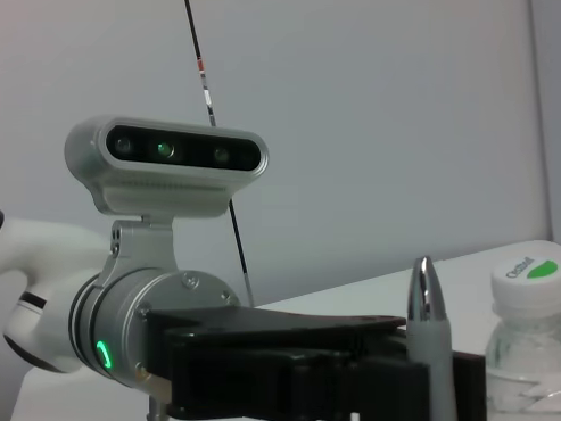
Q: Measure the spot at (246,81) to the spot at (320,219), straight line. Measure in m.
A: Approximately 0.174 metres.
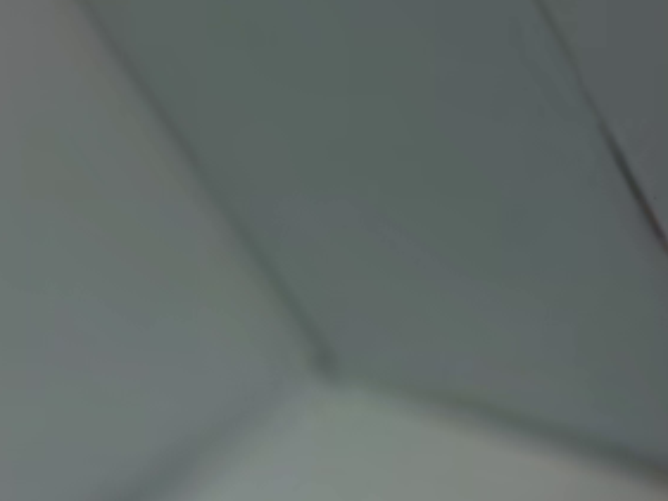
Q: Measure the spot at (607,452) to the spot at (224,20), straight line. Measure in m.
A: Approximately 0.292 metres.
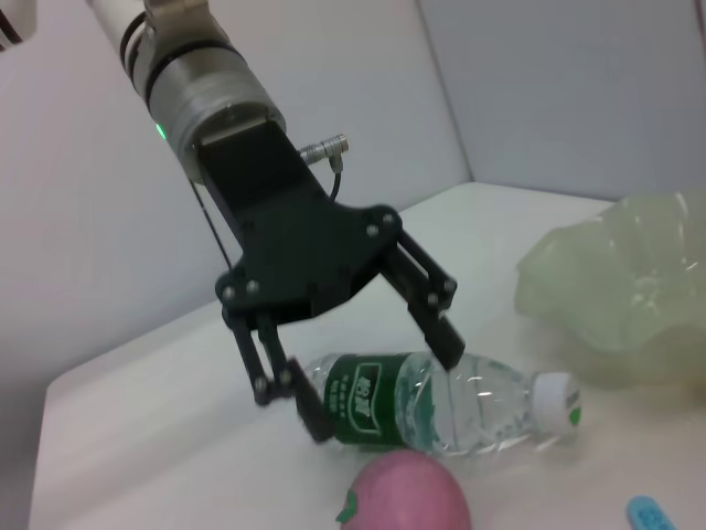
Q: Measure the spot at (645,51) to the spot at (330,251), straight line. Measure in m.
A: Approximately 0.400 metres.
